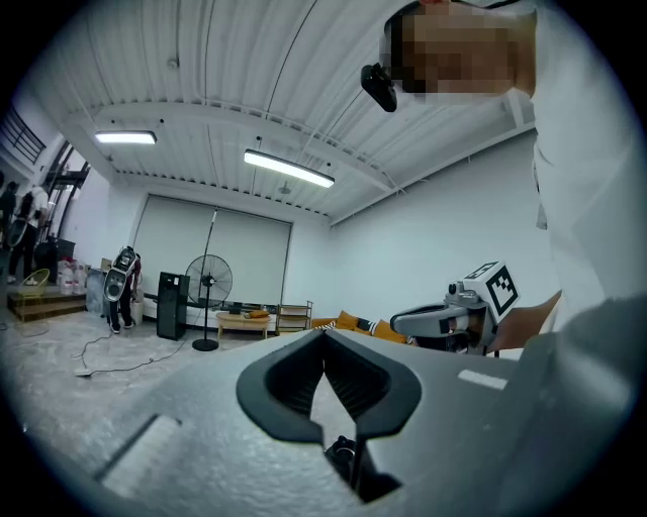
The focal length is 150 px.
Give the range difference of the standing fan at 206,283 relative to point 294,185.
-0.73 m

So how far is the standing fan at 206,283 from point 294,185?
2.27 m

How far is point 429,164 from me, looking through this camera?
1.58 m

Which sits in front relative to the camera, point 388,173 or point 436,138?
Point 436,138

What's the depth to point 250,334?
2.76 m

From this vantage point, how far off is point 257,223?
3.35 m

